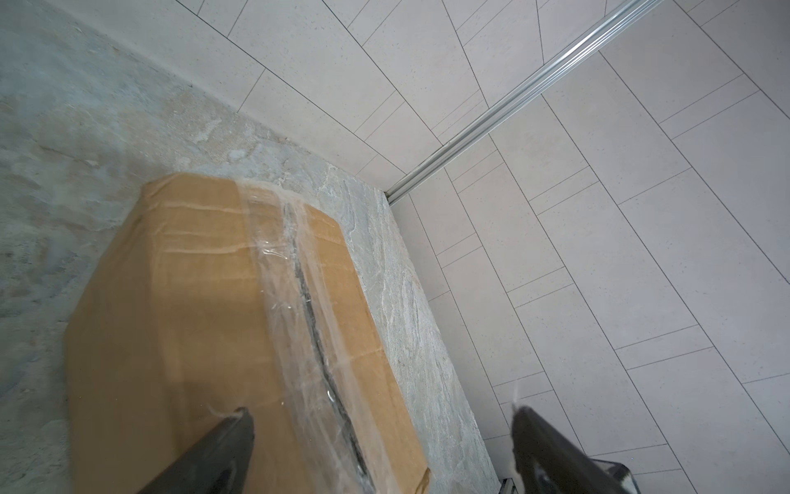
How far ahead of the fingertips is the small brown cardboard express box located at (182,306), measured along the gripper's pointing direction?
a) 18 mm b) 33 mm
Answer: b
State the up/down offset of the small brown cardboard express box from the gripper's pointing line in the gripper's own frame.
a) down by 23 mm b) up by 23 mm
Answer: b
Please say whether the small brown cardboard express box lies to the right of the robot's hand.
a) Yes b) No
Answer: b
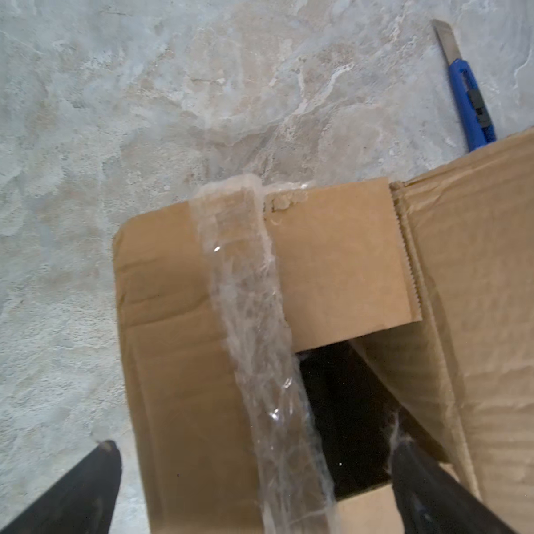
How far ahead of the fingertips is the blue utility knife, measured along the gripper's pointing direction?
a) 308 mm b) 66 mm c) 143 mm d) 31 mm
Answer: a
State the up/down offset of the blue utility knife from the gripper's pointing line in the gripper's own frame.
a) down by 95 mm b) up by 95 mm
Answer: b
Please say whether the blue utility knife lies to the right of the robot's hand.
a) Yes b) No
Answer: a
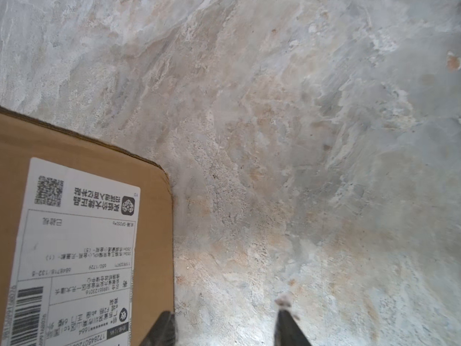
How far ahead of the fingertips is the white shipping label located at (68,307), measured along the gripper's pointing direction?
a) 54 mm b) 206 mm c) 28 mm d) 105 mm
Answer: c
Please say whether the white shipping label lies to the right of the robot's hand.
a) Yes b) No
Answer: b
